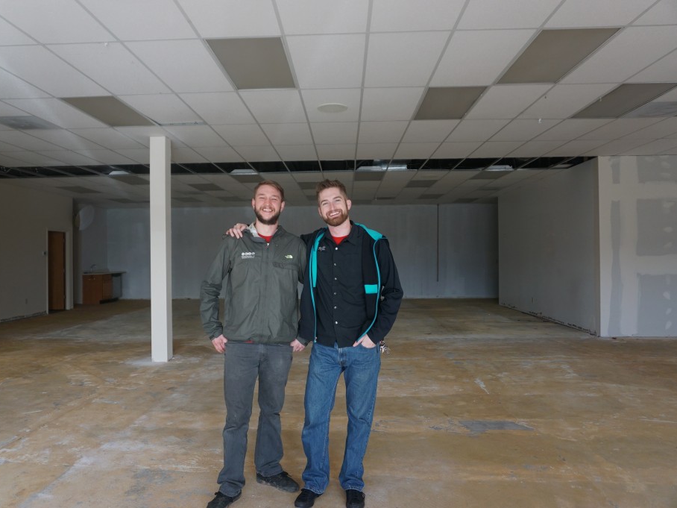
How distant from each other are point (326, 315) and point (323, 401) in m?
0.44

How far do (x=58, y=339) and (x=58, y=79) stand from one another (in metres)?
4.71

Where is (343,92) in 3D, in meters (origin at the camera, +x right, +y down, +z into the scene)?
(0.04, -1.55, 4.35)

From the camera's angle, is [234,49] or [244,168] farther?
[244,168]

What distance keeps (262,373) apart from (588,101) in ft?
14.3

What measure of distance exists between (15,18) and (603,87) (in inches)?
190

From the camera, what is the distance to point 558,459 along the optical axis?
9.37ft

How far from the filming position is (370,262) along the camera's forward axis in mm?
2296

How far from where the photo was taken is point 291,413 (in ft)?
12.1

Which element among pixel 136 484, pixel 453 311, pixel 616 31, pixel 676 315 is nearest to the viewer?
pixel 136 484

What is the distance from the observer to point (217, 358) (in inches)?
225

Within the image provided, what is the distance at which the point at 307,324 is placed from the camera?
7.75 feet

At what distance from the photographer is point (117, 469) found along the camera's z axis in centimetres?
266

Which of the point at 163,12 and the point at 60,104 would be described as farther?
the point at 60,104

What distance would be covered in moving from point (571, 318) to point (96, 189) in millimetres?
10054

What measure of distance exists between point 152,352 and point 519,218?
8446 millimetres

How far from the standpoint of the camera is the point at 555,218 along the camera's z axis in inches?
345

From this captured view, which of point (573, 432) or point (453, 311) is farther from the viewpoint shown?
point (453, 311)

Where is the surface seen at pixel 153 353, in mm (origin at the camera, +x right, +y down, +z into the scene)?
(-2289, 1230, 5536)

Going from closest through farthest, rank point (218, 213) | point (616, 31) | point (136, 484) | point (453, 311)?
point (136, 484), point (616, 31), point (453, 311), point (218, 213)

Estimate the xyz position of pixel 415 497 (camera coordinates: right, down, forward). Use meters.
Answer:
(0.40, 1.28, 2.38)

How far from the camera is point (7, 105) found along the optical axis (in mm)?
4501

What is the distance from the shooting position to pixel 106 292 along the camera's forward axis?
12.6m
